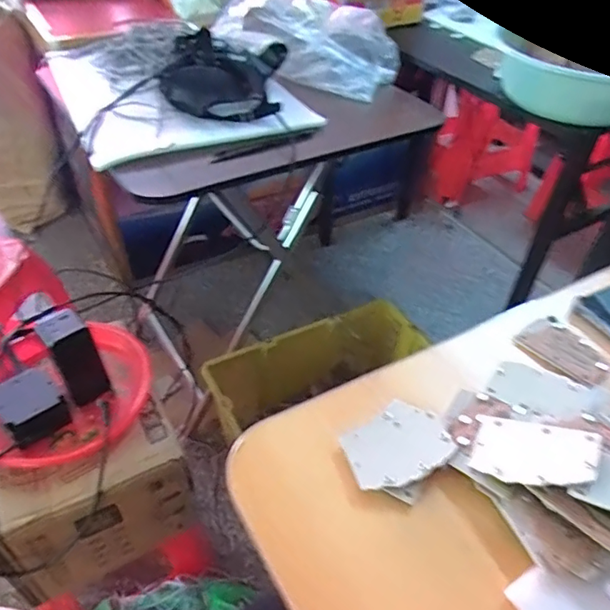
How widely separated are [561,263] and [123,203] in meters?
1.090

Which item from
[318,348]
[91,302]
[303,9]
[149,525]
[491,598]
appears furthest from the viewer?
[318,348]

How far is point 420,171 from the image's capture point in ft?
6.125

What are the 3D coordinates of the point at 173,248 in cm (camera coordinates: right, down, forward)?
(-33.4, -14.4, 136.3)

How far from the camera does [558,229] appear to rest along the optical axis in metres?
1.050

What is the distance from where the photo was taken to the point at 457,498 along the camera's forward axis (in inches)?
15.95

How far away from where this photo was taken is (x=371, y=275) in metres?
1.839

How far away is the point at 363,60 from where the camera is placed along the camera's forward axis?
103.8 cm

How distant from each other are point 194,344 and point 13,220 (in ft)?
2.715

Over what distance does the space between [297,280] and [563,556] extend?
143.6cm

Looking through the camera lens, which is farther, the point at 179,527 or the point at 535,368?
the point at 179,527

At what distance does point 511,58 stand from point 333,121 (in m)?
0.350

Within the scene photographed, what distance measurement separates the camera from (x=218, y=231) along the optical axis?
1.589 metres

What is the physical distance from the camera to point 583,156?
36.28 inches

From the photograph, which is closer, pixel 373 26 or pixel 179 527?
pixel 179 527

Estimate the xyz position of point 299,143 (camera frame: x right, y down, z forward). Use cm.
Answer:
(-0.9, -26.2, 87.6)

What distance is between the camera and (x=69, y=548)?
0.673 meters

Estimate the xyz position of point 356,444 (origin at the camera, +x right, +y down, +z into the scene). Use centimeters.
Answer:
(4.2, 11.2, 43.2)

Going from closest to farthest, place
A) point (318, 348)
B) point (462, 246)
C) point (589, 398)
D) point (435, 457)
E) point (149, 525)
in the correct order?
1. point (435, 457)
2. point (589, 398)
3. point (149, 525)
4. point (318, 348)
5. point (462, 246)

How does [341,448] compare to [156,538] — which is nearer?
[341,448]

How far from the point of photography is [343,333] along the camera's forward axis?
1.210 m

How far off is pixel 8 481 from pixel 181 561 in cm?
49.2

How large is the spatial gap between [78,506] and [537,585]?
1.735 ft
